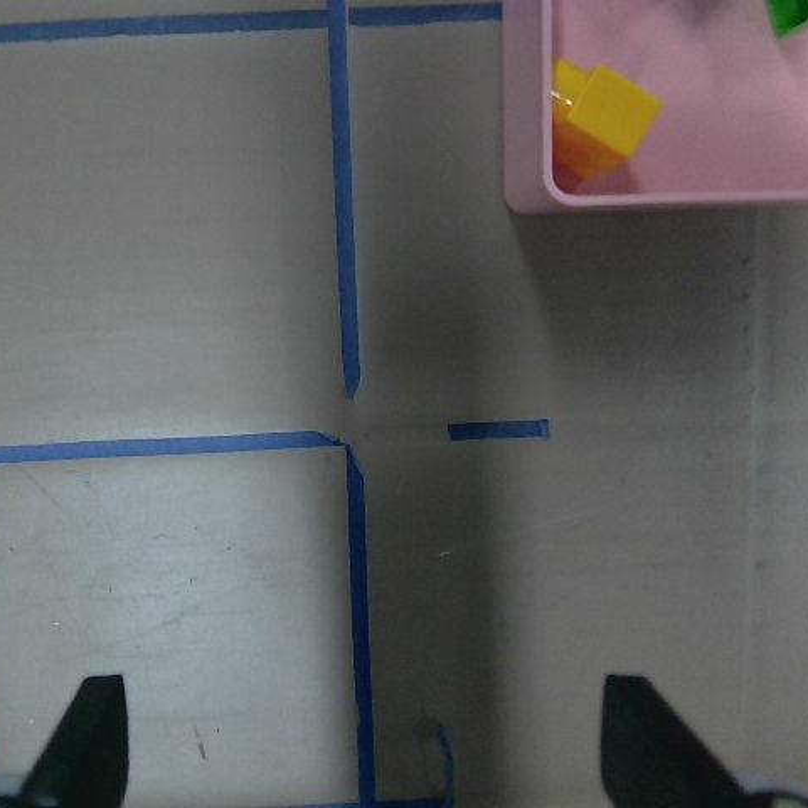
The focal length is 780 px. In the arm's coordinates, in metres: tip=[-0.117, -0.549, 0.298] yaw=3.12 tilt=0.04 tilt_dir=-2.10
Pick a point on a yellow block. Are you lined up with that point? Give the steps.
Yellow block: pixel (601, 113)
Going straight down, the gripper lands at: (324, 464)
Offset right in the picture ≈ 0.136 m
Offset up in the picture ≈ 0.179 m
Picture right, in the arm's axes = (cos(yaw), sin(yaw)) = (cos(3.12), sin(3.12)) = (-1.000, 0.022)
Picture up, in the arm's axes = (-sin(yaw), cos(yaw)) = (-0.022, -1.000)
Move = offset right × picture right + offset up × picture up = 0.136 × (-1.000, 0.022) + 0.179 × (-0.022, -1.000) = (-0.140, -0.176) m
Target = tip + move = (-0.117, -0.549) + (-0.140, -0.176) = (-0.257, -0.725) m
Length of the move = √((-0.140)² + (-0.176)²) = 0.225 m
Lined up (within 0.02 m)? 0.225 ≥ 0.02, so no
